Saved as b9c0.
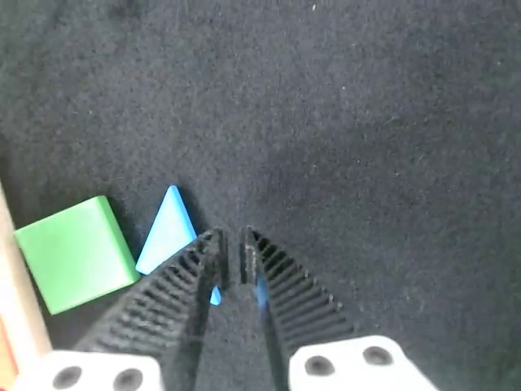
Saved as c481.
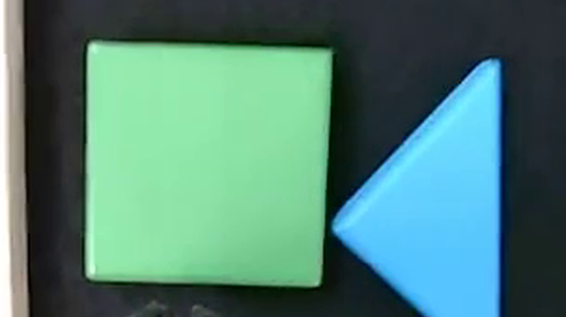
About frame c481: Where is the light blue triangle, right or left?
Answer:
right
